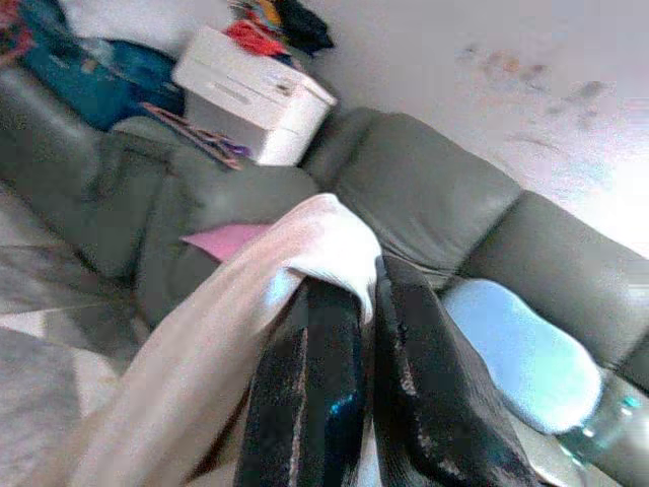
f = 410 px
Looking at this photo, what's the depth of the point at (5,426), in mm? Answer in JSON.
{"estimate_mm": 839}
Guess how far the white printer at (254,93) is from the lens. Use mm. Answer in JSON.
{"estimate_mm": 1086}
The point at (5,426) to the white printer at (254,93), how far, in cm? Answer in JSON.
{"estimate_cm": 93.6}
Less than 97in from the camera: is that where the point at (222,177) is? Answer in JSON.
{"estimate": true}
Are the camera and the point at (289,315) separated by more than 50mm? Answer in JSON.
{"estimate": true}
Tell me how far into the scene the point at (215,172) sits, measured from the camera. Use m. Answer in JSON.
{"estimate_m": 1.009}
